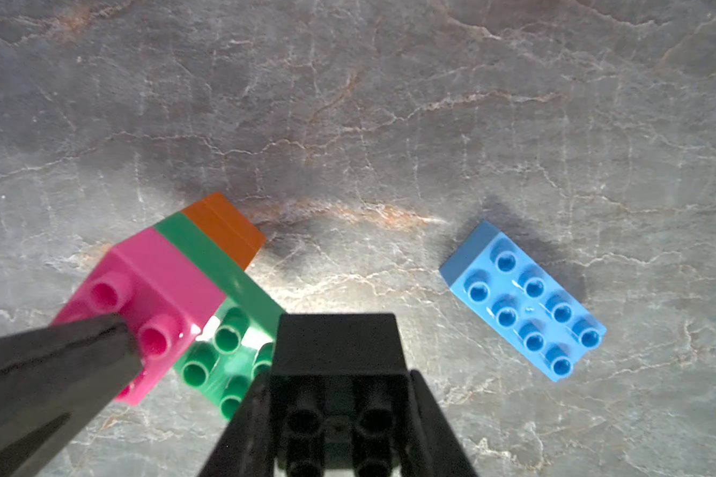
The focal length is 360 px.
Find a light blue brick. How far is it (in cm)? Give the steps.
Position in the image: (520, 300)
Opposite edges: (497, 331), (548, 275)
Size in pixels = √((548 − 497)² + (331 − 275)²) = 76 px
Actual size ≈ 3.0 cm
Distance = focal length × actual size ÷ size in pixels = 360 × 3.0 ÷ 76 = 14.2 cm
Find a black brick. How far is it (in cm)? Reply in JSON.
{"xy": [336, 344], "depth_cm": 8.7}
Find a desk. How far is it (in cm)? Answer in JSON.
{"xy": [93, 44], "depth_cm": 15.8}
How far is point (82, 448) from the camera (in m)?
0.192
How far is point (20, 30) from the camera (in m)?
0.158
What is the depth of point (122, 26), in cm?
15.6
